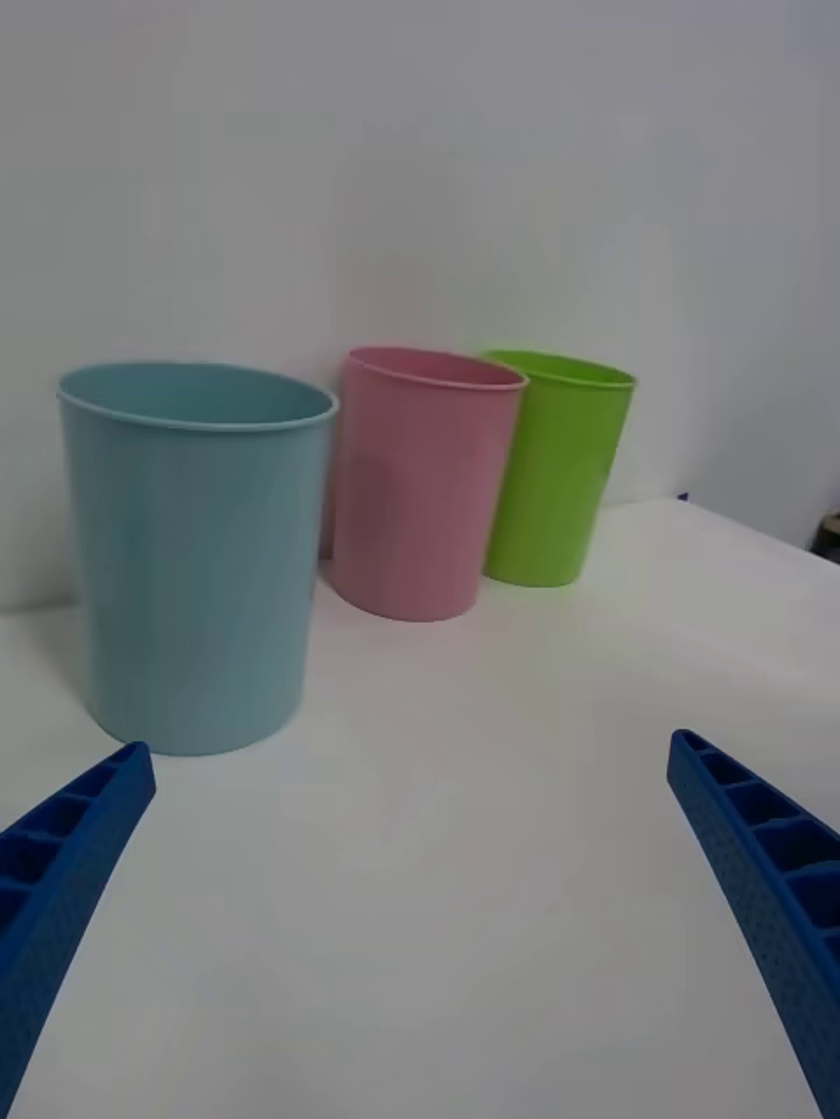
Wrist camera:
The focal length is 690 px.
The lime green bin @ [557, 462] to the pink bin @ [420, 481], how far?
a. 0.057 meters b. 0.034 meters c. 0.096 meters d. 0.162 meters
d
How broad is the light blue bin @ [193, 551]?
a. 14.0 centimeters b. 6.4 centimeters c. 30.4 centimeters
a
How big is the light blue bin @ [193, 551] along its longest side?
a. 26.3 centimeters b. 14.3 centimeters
a
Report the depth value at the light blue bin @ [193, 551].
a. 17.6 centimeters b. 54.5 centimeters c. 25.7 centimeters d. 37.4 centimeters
d
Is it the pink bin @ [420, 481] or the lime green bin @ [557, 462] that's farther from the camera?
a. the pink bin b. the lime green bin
b
